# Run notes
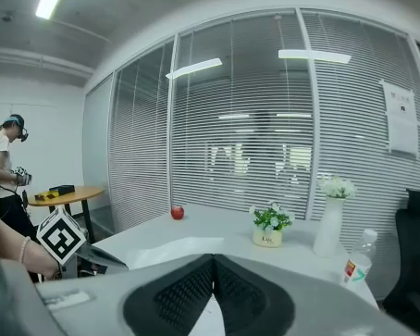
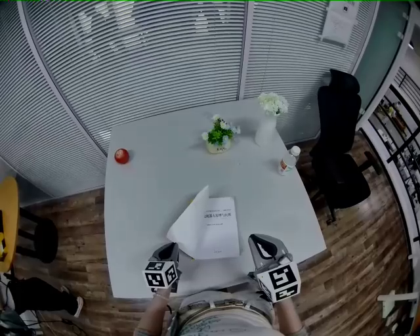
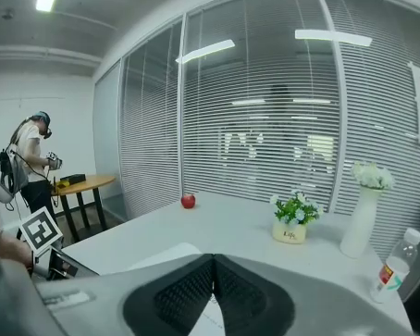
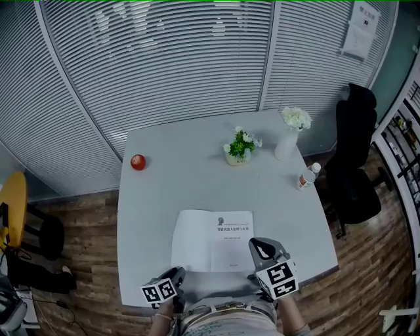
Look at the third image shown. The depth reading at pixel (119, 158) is 177 centimeters.
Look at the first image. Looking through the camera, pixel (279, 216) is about 49 centimeters away.
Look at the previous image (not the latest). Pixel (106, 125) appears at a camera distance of 193 centimeters.
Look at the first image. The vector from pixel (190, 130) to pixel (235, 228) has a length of 83 centimeters.
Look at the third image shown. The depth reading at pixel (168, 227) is 54 centimeters.
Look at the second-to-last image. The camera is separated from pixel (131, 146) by 158 centimeters.
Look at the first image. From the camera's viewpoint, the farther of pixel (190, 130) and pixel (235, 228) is pixel (190, 130).
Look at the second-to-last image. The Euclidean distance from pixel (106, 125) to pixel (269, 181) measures 244 centimeters.
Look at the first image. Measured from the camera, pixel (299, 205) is 81 centimeters away.
